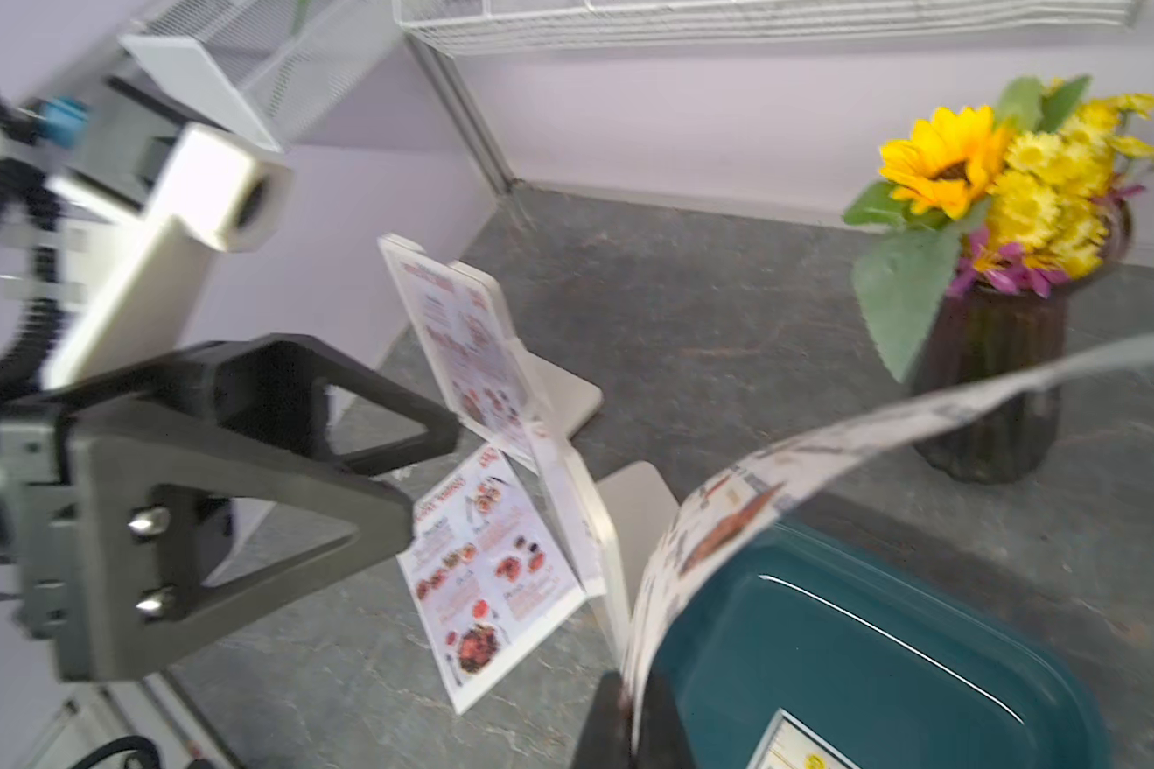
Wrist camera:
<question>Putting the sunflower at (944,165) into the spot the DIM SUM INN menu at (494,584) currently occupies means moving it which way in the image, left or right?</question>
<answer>left</answer>
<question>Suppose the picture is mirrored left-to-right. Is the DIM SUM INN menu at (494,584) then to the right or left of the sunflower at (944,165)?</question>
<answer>right</answer>
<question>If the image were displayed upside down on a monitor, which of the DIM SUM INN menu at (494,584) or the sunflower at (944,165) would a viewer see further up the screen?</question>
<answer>the DIM SUM INN menu</answer>
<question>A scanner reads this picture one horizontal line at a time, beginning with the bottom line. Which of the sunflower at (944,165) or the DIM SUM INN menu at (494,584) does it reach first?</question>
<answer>the DIM SUM INN menu</answer>
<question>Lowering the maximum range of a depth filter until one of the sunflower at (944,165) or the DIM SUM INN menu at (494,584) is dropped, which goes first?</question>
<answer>the DIM SUM INN menu</answer>
